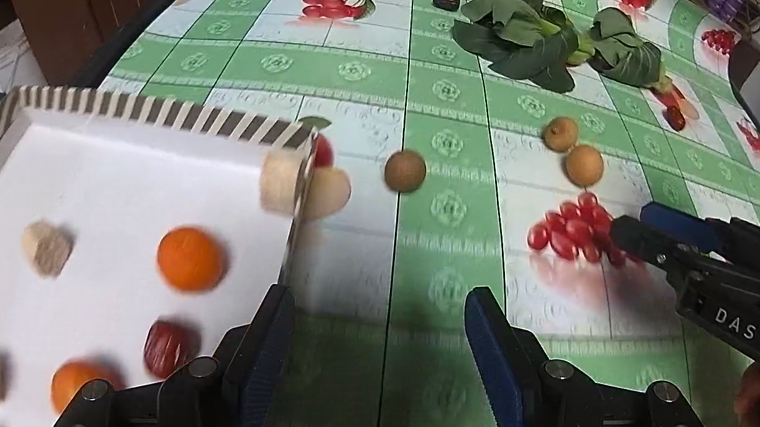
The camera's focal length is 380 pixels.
> If a crop mistakenly cut the orange at (x=191, y=259) out of the photo, which half was kept, right or left?
Right.
> Along the camera's left-right direction, which way would the orange at (x=191, y=259) have to move to get farther from the small dark brown round fruit at (x=405, y=169): left or right?
Left.
> If you convert top-origin pixel y to y-up coordinates using y' = height - y, which has the larger y', the small dark brown round fruit at (x=405, y=169) or the orange at (x=191, y=259)?
The small dark brown round fruit.
